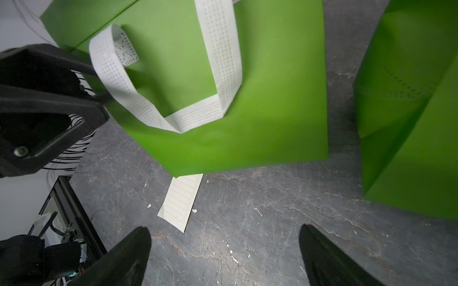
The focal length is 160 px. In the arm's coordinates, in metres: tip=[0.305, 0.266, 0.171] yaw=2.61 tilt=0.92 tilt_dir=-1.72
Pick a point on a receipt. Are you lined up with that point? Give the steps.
Receipt: at (182, 201)
Where the gripper would land if lowered straight down: (274, 219)
Gap right in the image ≈ -0.169 m
Gap up in the image ≈ 0.025 m
Image right, in the arm's axes = (cos(yaw), sin(yaw)) = (cos(2.61), sin(2.61)) = (-0.862, 0.507)
Image up, in the arm's axes = (-sin(yaw), cos(yaw)) = (-0.507, -0.862)
Move = gap right · image right + gap up · image up = -0.169 · (-0.862, 0.507) + 0.025 · (-0.507, -0.862) = (0.133, -0.107) m
New position = tip + move = (0.305, 0.266) + (0.133, -0.107) = (0.438, 0.159) m
Distance to move = √(0.133² + (-0.107)²) = 0.171 m
Lined up (within 0.02 m)? 0.171 ≥ 0.02, so no
